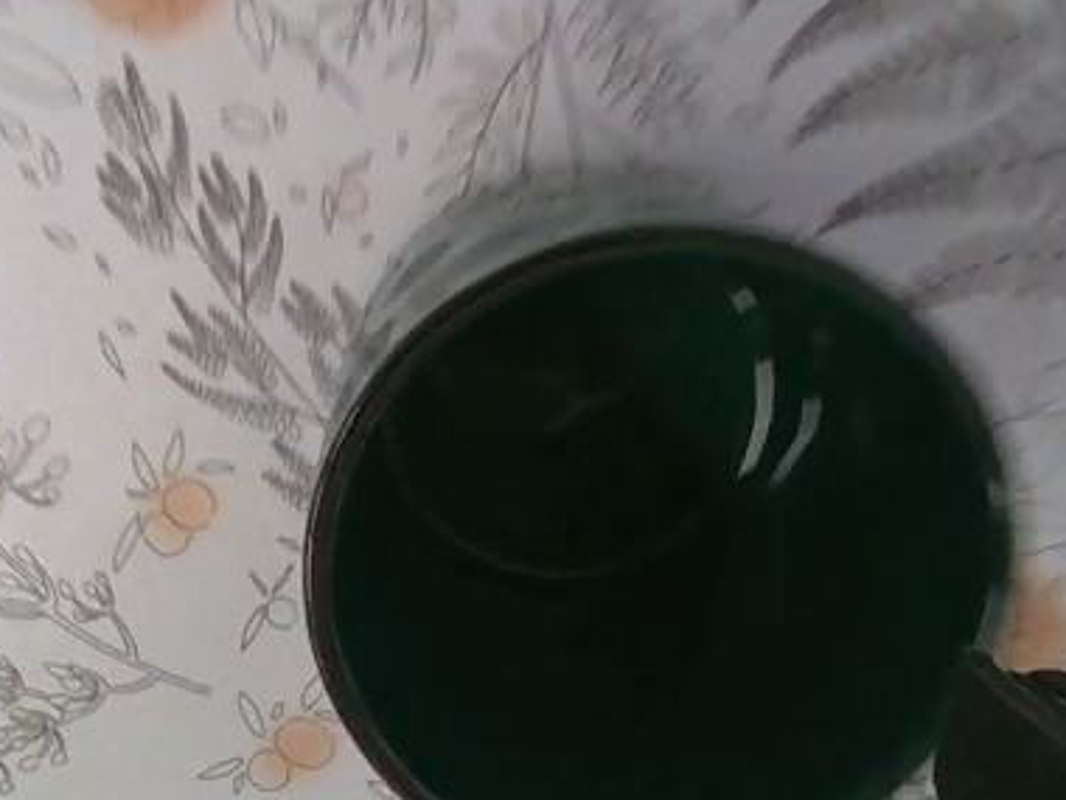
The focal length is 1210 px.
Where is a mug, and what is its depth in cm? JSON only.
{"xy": [660, 545], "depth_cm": 23.2}
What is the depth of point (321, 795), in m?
0.253
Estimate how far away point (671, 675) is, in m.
0.203
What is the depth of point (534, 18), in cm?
21.4
